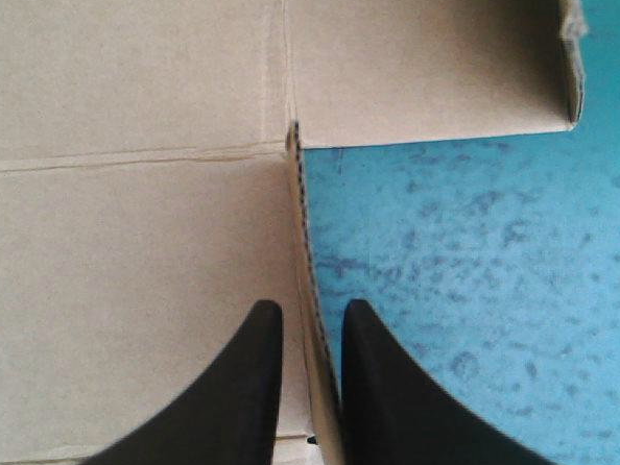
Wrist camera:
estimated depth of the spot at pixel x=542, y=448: 187 mm
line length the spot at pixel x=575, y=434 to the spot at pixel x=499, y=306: 52 mm
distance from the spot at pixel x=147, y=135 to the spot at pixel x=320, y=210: 67 mm
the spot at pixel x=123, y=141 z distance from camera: 179 mm
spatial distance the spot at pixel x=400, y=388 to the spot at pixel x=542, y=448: 134 mm
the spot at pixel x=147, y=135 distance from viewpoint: 180 mm
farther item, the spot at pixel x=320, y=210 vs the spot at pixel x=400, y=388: The spot at pixel x=320, y=210
